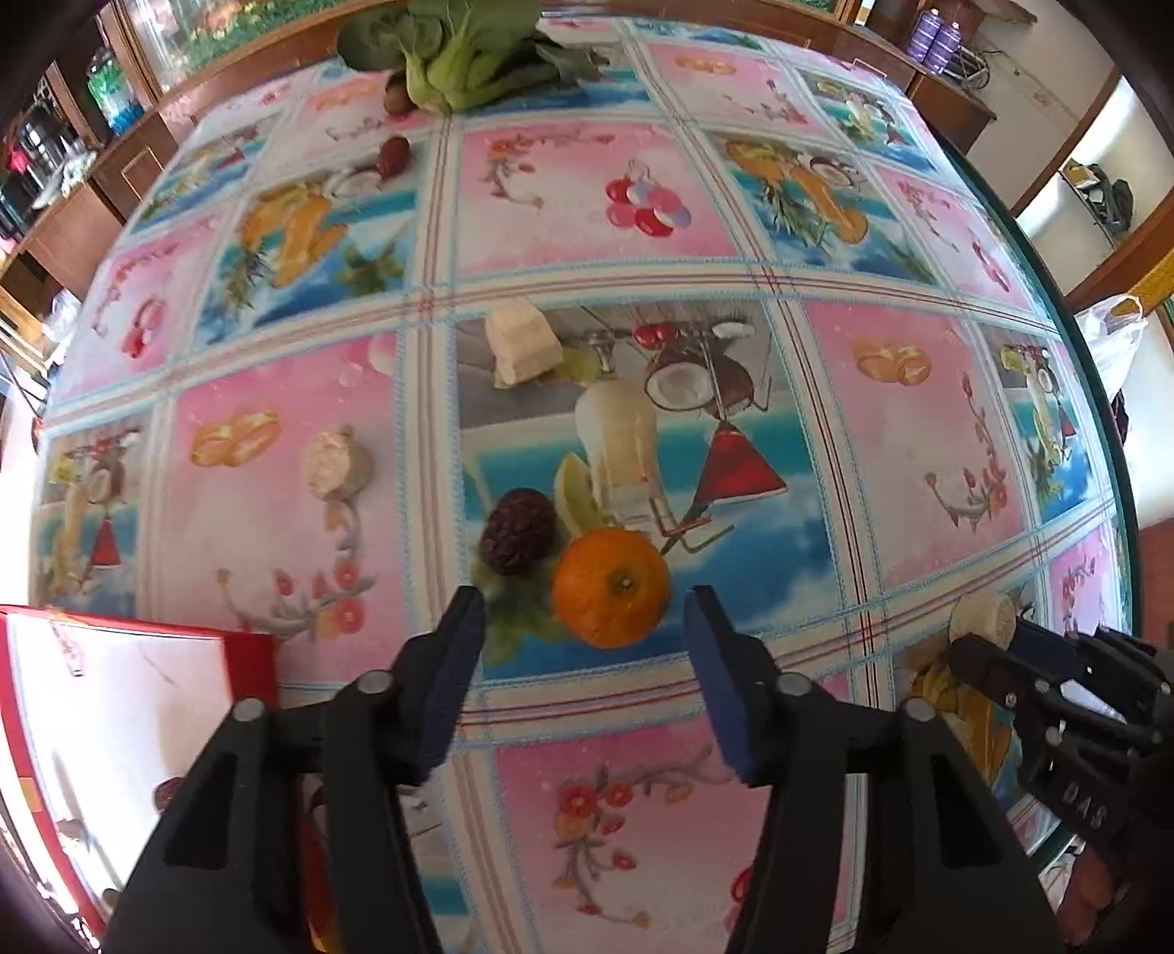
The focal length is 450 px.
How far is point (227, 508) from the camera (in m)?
0.136
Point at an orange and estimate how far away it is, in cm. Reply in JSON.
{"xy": [610, 587], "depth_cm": 11.0}
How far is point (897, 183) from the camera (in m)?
0.218
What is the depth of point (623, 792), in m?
0.118
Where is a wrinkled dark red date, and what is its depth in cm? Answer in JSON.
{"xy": [517, 529], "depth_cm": 12.7}
